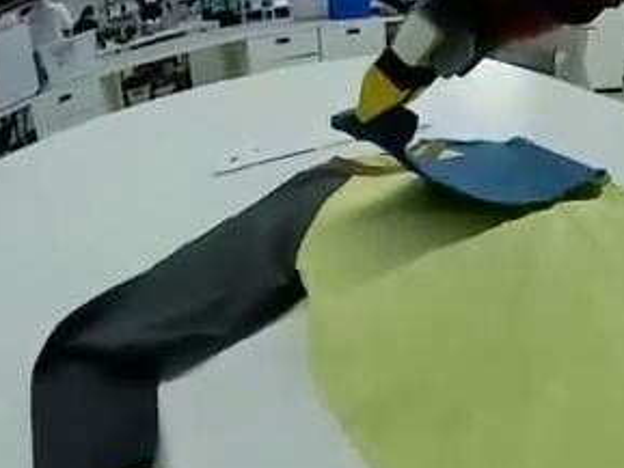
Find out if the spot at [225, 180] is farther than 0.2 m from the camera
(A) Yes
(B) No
(A)
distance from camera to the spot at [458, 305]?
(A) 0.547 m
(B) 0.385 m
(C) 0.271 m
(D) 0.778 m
(C)
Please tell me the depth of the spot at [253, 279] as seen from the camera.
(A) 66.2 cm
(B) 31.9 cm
(B)
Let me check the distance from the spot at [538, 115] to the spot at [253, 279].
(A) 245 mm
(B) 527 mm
(B)
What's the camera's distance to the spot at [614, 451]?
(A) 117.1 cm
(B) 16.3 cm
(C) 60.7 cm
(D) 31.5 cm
(B)
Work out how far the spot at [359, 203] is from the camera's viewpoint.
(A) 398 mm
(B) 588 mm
(A)
